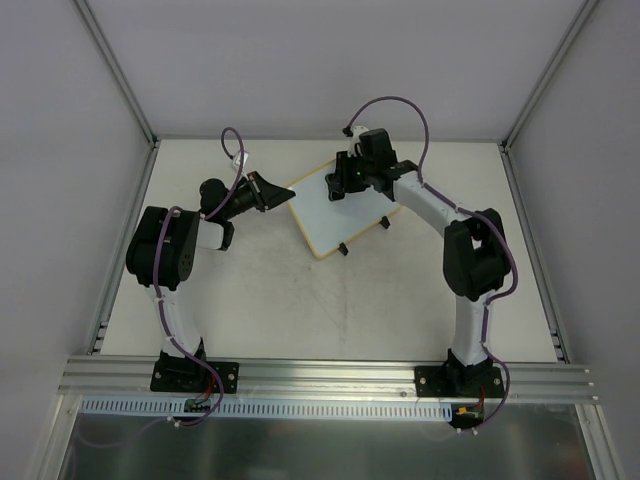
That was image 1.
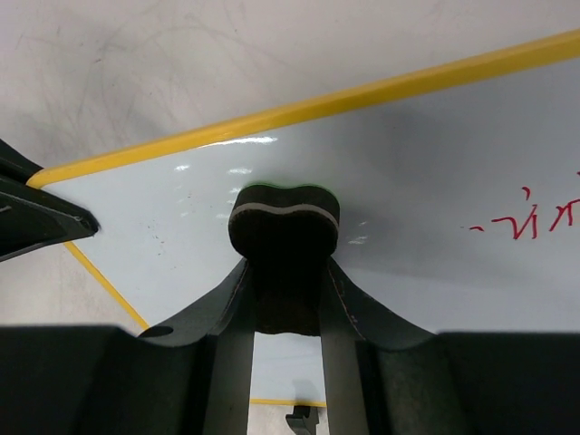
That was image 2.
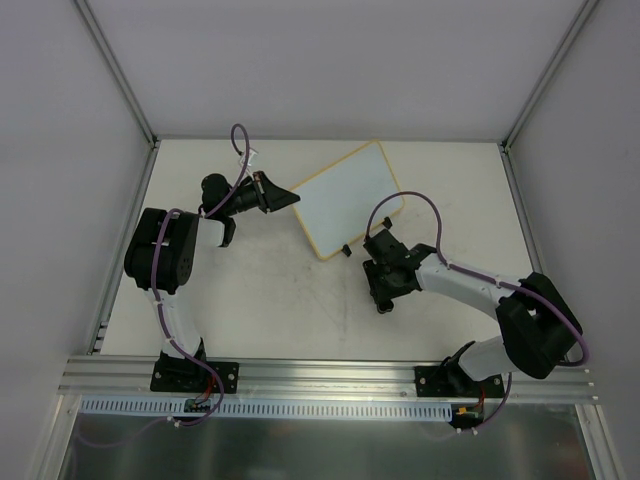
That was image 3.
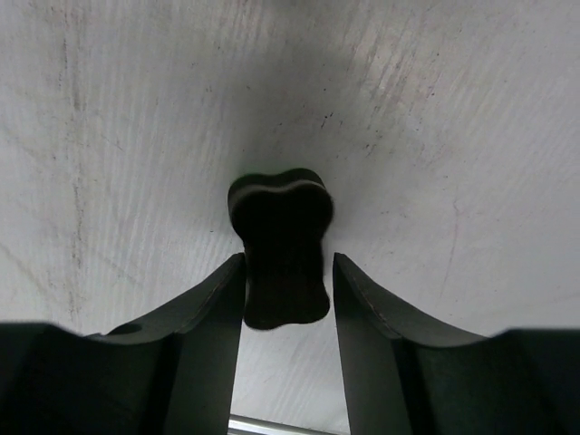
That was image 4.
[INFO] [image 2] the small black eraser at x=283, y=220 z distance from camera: 13.3 cm
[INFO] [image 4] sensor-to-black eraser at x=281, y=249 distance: 14.6 cm
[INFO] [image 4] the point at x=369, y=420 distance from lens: 8.7 cm
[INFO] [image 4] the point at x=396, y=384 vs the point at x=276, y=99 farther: The point at x=276, y=99
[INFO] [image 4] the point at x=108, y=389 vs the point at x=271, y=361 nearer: The point at x=108, y=389
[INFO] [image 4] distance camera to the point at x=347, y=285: 11.6 cm
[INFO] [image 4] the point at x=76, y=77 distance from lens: 13.4 cm
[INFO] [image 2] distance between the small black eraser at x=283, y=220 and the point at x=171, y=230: 6.9 cm
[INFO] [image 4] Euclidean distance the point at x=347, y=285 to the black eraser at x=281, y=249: 3.9 cm
